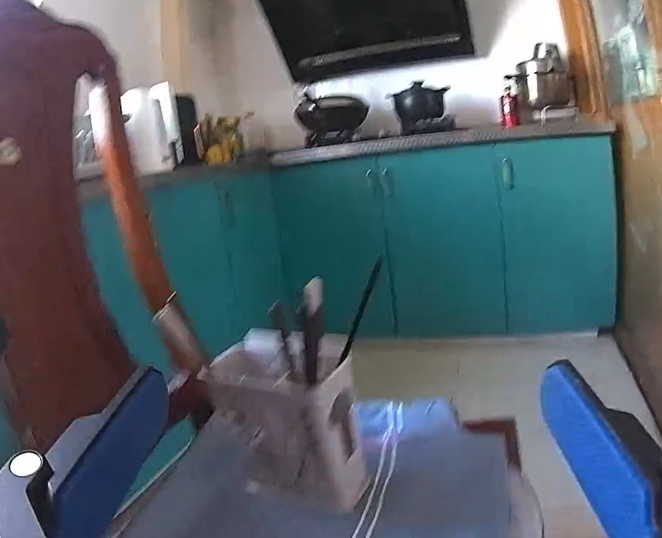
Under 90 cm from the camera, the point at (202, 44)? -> No
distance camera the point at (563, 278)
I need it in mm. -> 1465 mm
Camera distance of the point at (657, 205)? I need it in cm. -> 97.9 cm
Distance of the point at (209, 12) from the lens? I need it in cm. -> 213.3 cm
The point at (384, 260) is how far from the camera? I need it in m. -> 1.671 m
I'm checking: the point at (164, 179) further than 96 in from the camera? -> No
